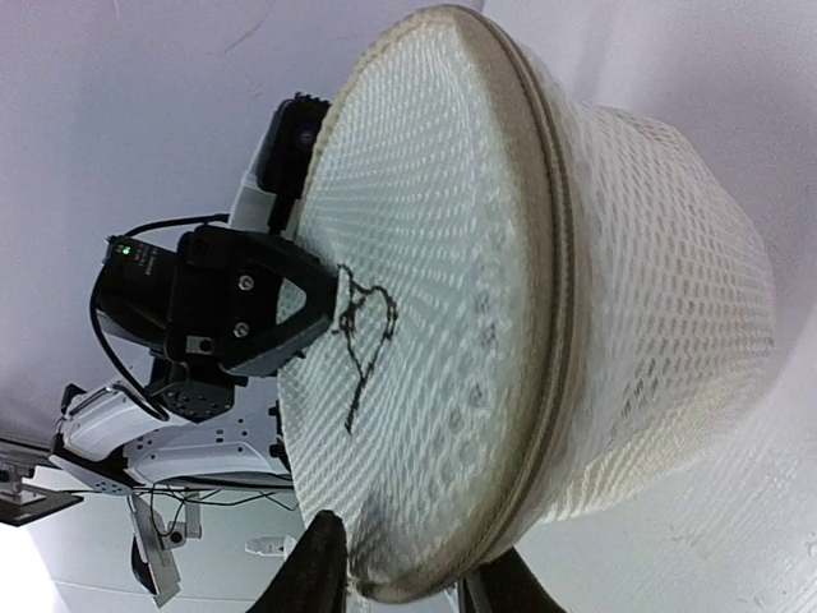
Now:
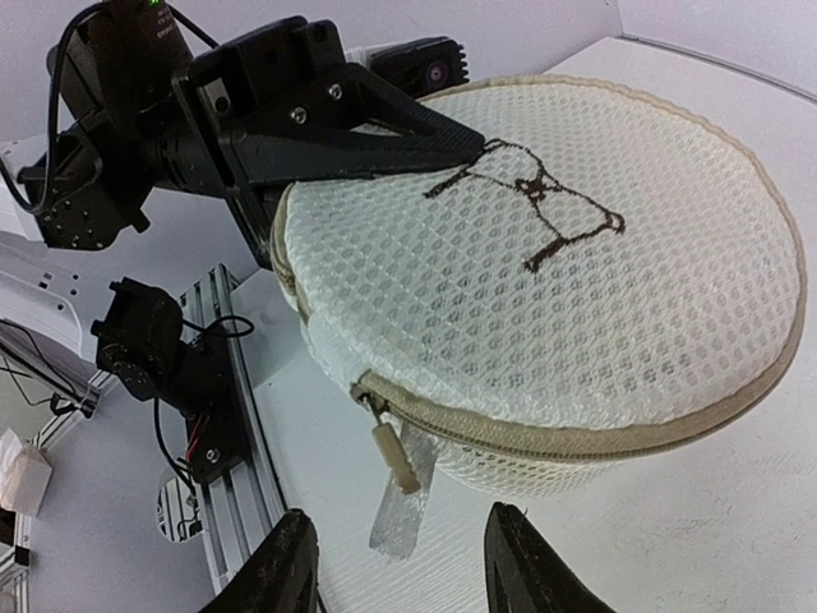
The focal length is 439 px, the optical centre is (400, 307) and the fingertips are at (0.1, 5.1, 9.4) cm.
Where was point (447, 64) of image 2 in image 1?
[308, 121]
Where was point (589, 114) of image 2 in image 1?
[374, 133]
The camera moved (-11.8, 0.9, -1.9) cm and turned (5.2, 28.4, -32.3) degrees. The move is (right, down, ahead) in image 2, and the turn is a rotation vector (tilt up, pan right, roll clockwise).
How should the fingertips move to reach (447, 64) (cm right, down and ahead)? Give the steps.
Match in image 1: (308, 121)
Lens distortion: significant, but it mostly cancels in the depth
With the camera's turn undone = (308, 121) rotated by (-5.2, -28.4, 32.3) degrees = (191, 48)
Parallax in x = 191 − 447 = -256 px
Pixels from centre = 191 − 400 = -209 px
Depth = (focal length × move right − pixels from centre × move ahead) / parallax = (439 × (-11.8) − (-209) × (-1.9)) / (-256) = (-5180.2 − 397.1) / (-256) = -5577.3 / (-256) = 21.8 cm
Right of the camera ≈ 2.6 cm
Down from the camera ≈ -13.5 cm
From the fingertips = (right, down, depth) − fingertips = (2.6, -13.5, 21.8) − (0.1, 5.1, 9.4) = (2.5, -18.6, 12.4) cm
Would the fingertips close on that exact spot? no
